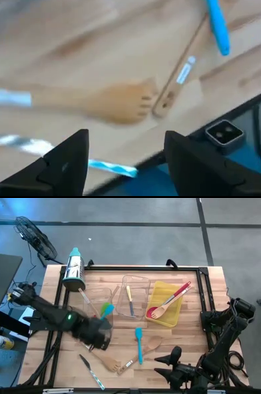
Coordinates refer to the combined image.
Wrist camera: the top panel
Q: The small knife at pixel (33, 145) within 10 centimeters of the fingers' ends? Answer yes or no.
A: No
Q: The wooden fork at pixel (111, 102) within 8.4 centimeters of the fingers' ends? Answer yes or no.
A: No
